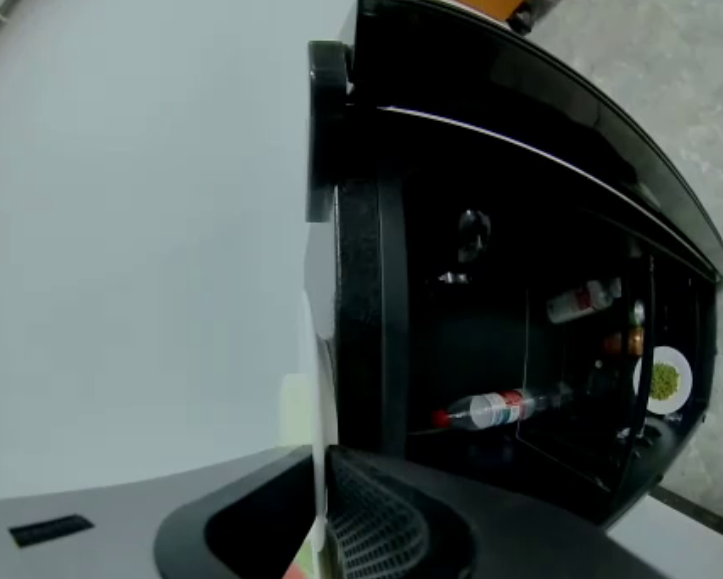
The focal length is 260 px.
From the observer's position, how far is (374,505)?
6.5cm

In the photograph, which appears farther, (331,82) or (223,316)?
(223,316)

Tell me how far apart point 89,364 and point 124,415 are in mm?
137

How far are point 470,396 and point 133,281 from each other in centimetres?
70.3

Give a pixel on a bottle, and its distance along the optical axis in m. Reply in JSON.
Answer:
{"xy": [501, 408], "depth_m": 0.410}

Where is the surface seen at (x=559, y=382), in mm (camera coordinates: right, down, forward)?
(460, 198, 500)

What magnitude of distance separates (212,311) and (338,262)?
0.434 metres

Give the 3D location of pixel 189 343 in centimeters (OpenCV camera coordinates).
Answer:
(-33.2, 10.0, 41.9)

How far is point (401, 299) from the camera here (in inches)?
4.26

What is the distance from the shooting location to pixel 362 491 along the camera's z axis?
0.233 ft

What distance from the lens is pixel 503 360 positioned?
0.485 metres

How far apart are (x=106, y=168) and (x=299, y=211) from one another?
460 millimetres

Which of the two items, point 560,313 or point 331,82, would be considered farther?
point 560,313

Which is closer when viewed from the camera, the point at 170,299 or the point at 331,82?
the point at 331,82

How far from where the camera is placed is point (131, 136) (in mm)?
403

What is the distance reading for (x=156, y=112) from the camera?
421 mm

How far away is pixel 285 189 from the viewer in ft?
1.620

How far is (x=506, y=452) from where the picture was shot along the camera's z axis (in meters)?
0.367
